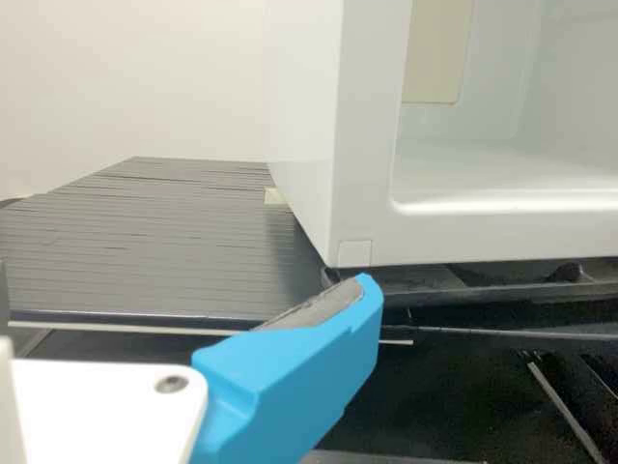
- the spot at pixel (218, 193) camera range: 55.7 cm.
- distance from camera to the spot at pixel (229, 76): 85.6 cm.
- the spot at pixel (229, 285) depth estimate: 32.0 cm.
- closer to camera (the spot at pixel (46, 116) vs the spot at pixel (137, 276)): The spot at pixel (137, 276).
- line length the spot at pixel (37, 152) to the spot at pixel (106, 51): 25.9 cm.
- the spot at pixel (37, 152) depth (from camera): 90.7 cm.
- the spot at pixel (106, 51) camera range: 84.3 cm.
